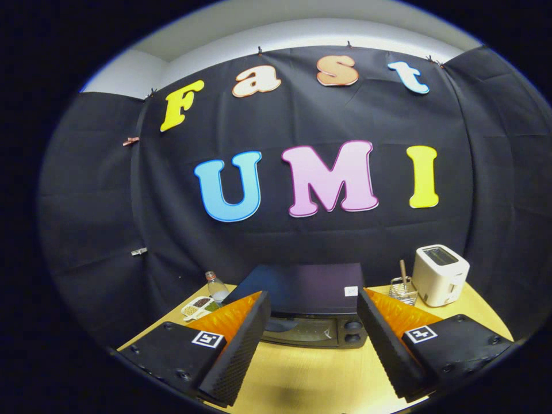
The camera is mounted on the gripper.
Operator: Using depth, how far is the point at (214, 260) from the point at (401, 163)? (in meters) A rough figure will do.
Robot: Around 1.07 m.
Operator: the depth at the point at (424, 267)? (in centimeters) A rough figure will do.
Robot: The depth is 40 cm.
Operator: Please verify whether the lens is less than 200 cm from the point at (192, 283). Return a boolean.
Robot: true
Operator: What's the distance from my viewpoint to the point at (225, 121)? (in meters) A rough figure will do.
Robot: Roughly 0.84 m.
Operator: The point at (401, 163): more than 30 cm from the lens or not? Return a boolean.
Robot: true
